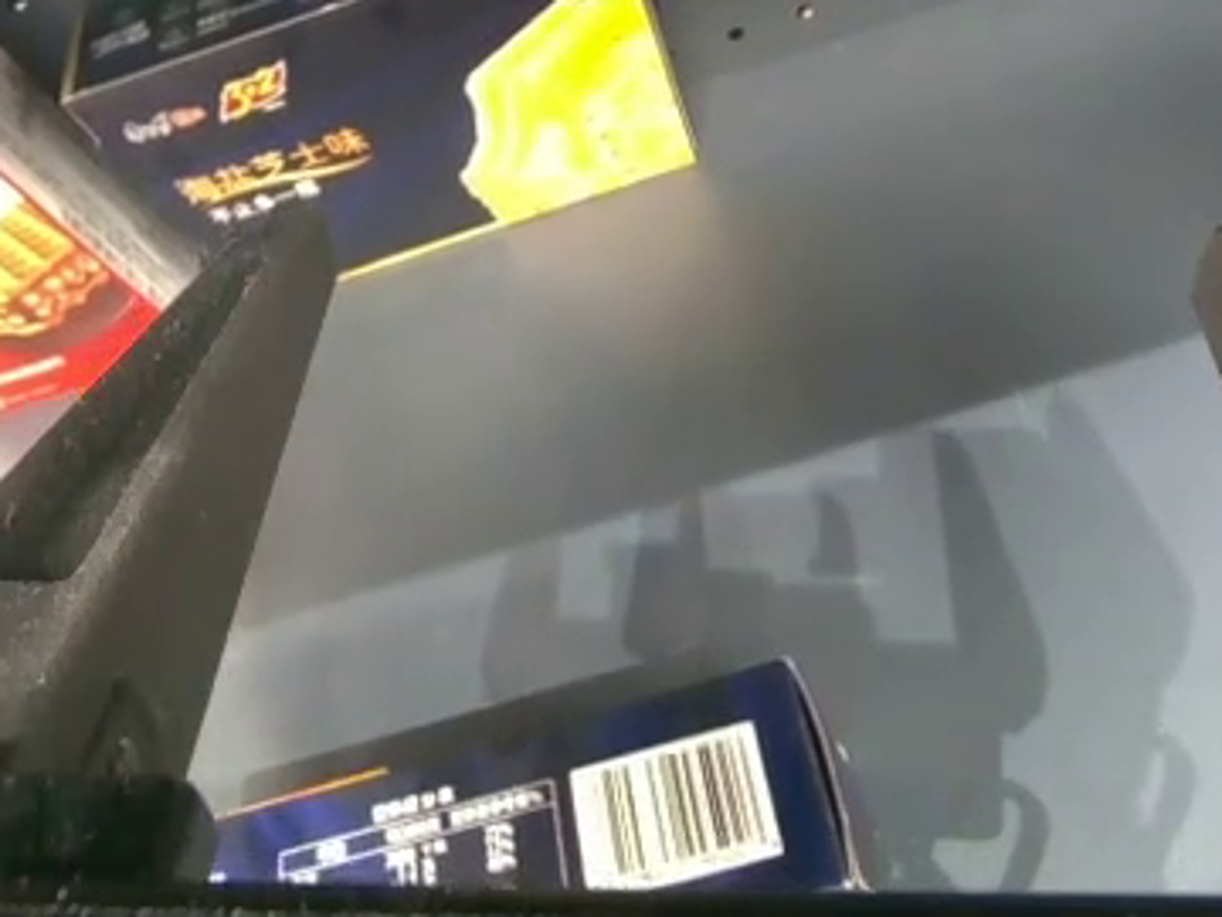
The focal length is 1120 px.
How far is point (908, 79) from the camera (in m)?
0.377
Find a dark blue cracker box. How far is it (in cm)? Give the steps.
Pixel: (409, 69)
Edge pixels: (122, 172), (649, 3)
Size in the image = √((649 − 122)² + (172 − 3)²) = 553 px
Physical size ≈ 15.8 cm
Depth = focal length × physical size / size in the image = 1120 × 15.8 / 553 = 32.0 cm
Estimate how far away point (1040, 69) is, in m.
0.367
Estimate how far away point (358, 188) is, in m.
0.347
